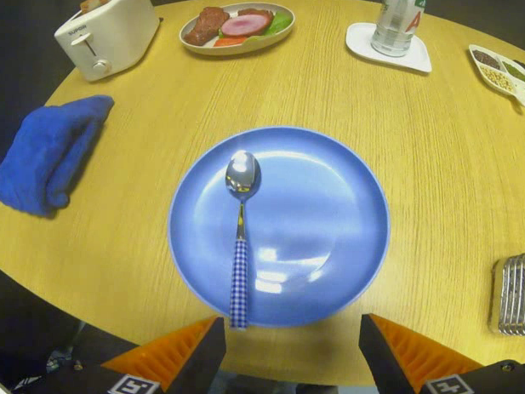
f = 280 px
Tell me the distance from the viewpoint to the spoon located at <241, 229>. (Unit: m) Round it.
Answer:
It's 0.24 m away.
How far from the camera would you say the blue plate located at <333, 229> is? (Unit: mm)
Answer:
Close to 260 mm.
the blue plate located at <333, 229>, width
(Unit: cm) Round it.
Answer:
Close to 20 cm.
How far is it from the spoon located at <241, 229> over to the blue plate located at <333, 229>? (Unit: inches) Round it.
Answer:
Estimated: 3 in.
